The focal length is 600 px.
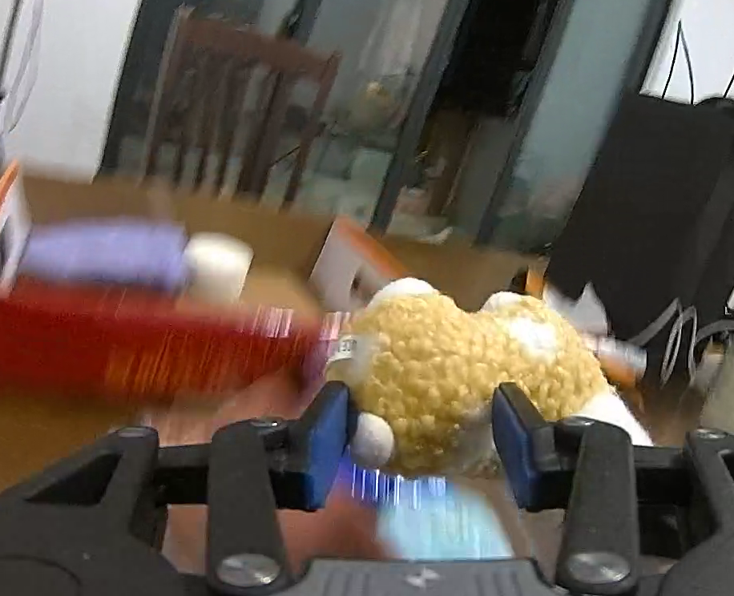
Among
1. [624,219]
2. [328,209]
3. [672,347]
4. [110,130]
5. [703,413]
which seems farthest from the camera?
[328,209]

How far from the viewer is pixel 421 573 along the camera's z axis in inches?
2.47

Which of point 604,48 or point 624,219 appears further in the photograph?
point 604,48

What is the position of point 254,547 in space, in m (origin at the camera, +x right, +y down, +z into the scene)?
(-0.014, 0.031, 0.069)

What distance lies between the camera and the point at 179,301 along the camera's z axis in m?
0.475

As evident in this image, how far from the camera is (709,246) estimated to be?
64.0 cm

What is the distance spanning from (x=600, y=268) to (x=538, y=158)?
205.5 cm

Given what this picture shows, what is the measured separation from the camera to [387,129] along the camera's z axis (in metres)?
2.372

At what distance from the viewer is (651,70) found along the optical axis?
101.61 inches

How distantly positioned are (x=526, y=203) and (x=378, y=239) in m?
2.113

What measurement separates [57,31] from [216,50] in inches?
31.14

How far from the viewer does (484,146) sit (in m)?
2.733

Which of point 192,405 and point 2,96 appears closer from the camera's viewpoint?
point 192,405

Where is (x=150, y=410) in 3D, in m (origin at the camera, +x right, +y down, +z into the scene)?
(-0.131, 0.069, 0.343)

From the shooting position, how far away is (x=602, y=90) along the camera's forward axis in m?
2.614

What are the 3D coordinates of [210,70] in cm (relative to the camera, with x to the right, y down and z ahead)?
(-38.3, -53.4, 132.9)

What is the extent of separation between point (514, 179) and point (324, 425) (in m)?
2.713

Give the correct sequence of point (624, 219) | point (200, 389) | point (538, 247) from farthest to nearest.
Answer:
point (538, 247) > point (624, 219) > point (200, 389)

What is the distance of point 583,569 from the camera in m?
0.061

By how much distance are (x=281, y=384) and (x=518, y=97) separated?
2.498m

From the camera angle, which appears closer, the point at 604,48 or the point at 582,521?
the point at 582,521

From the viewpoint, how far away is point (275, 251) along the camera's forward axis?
59.2 cm

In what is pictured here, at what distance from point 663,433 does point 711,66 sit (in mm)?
2929
